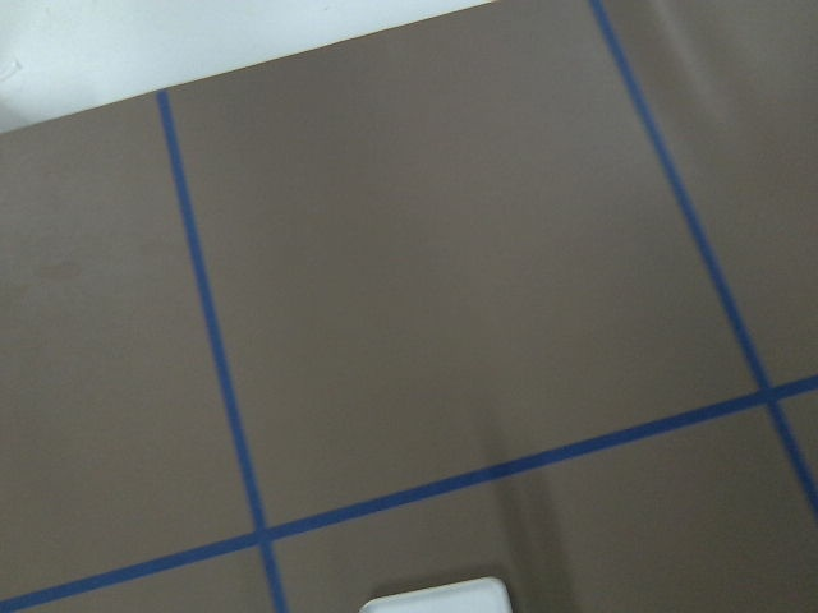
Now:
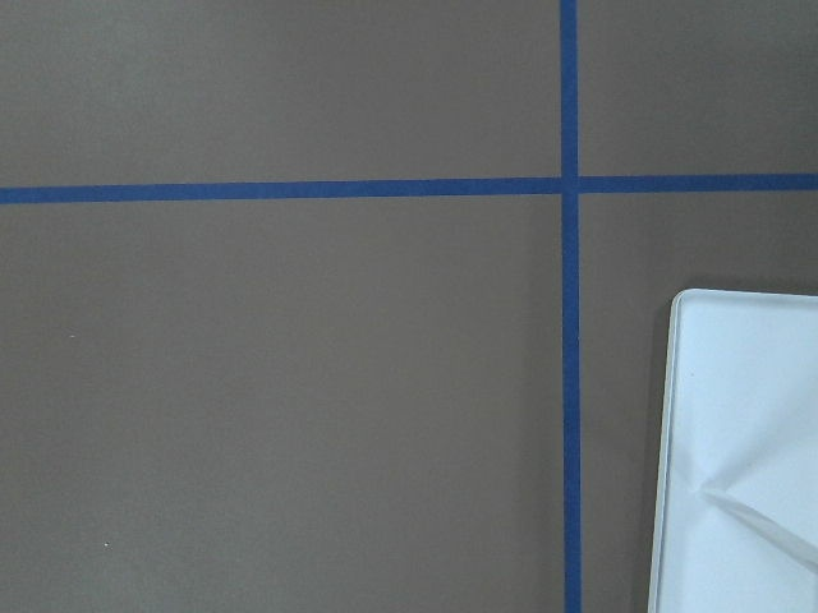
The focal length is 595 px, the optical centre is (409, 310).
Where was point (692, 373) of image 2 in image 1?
out of view
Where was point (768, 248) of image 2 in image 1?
[426, 548]
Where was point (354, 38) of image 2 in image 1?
[82, 461]
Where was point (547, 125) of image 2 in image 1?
[237, 493]
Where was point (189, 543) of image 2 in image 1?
out of view
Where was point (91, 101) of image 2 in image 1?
out of view
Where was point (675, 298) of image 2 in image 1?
[361, 611]
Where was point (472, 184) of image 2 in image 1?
[189, 554]
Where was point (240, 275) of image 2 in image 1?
out of view
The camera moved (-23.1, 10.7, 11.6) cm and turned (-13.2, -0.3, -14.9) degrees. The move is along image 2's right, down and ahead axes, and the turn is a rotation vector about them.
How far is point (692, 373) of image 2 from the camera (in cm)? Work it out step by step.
Match in image 1: out of view, so can't triangulate
Depth by eye ≈ 35.2 cm
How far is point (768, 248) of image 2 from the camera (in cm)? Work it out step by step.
Match in image 1: (426, 548)
Lens distortion: small
With the camera's turn undone = (426, 548) rotated by (13.2, 0.3, 14.9) degrees = (387, 398)
Disparity in x = 387 - 768 = -381 px
Pixels from centre = 387 - 409 = -22 px
Depth = (focal length · move right - pixels from centre · move ahead) / disparity = (595 · (-23.1) - (-22) · 11.6) / (-381) = (-13744.5 - (-255.2)) / (-381) = -13489.3 / (-381) = 35.4 cm
